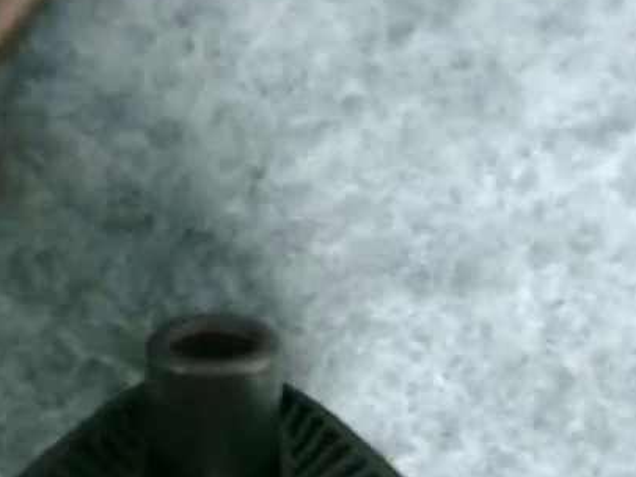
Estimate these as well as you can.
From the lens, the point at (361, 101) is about 12.1 centimeters away.
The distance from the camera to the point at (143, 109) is 11.4 centimeters.
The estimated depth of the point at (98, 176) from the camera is 11.2 centimeters.
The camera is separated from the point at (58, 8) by 11.1 centimeters.
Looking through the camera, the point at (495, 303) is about 12.5 centimeters away.
